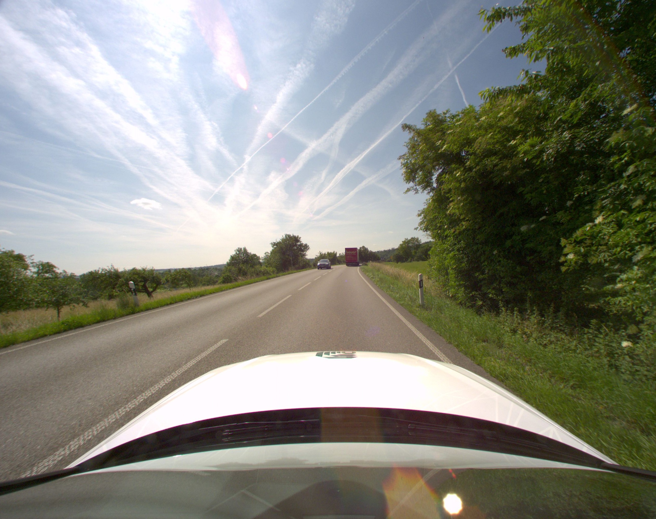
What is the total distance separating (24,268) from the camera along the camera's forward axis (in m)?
17.0

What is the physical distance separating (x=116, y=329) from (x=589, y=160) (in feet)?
32.2

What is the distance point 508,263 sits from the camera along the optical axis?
20.9 ft

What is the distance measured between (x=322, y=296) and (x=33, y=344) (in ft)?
24.5

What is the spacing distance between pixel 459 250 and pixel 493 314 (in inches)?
101

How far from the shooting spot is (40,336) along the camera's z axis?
5366 mm

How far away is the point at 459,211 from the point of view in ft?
20.4

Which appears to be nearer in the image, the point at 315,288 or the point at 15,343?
the point at 15,343

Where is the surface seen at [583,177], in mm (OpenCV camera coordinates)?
(4468, -1413, 4369)

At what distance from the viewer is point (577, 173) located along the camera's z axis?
4.74m

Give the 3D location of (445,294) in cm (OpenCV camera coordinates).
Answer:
(456, 145, 994)

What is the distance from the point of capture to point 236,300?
31.0ft

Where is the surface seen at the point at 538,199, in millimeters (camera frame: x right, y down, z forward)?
(4504, -1270, 5363)

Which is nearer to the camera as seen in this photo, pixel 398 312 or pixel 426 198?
pixel 398 312

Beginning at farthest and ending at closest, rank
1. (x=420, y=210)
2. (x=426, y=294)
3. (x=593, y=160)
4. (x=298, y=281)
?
(x=298, y=281)
(x=420, y=210)
(x=426, y=294)
(x=593, y=160)

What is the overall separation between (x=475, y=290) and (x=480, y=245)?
1936 mm

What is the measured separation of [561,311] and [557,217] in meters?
2.11

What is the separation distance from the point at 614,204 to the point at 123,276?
110 feet

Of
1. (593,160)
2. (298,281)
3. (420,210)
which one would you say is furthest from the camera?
(298,281)

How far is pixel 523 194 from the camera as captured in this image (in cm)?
600

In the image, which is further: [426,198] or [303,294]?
[303,294]

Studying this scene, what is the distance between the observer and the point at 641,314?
11.1 feet

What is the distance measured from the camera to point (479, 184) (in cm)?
621
